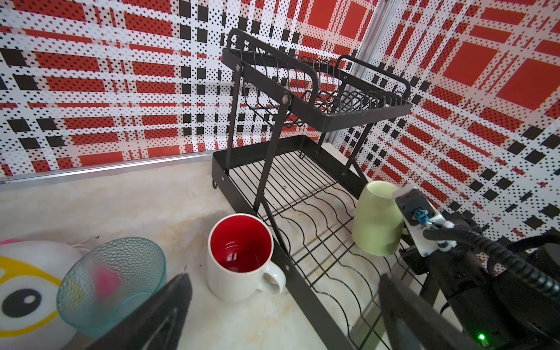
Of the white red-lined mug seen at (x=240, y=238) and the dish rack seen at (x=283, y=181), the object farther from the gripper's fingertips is the dish rack.
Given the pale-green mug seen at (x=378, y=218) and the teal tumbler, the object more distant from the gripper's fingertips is the pale-green mug.
